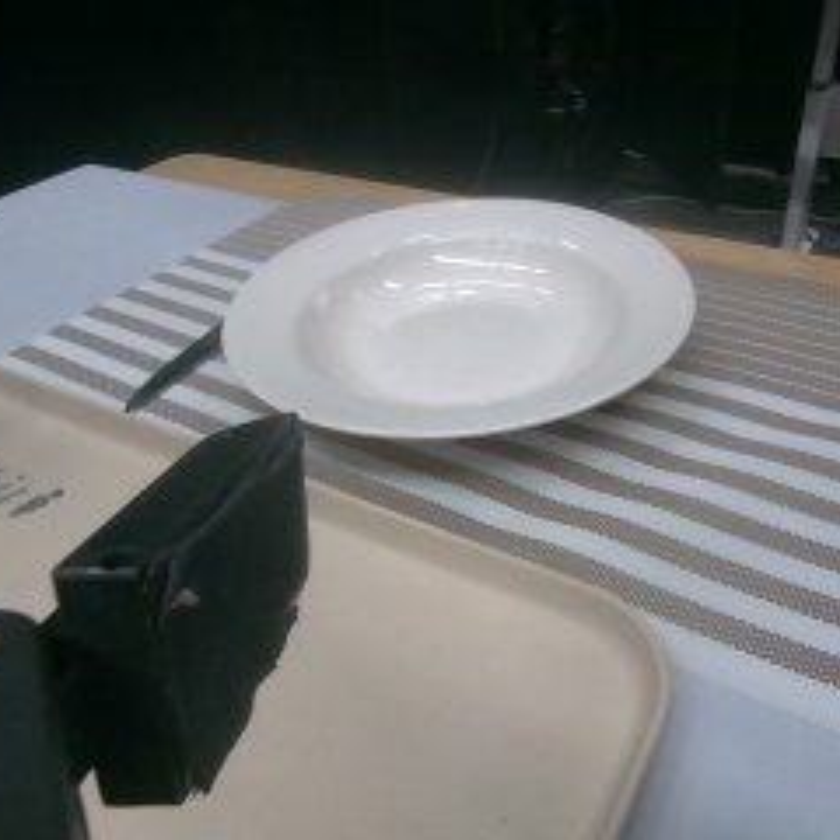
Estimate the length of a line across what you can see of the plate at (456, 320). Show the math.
True size ≈ 20.6 cm
Opposite edges: (229, 318), (691, 318)
Size in the image = 691 - 229 = 462 px
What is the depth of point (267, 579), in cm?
8.0
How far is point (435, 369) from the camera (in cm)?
35.3
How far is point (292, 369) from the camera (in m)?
0.321
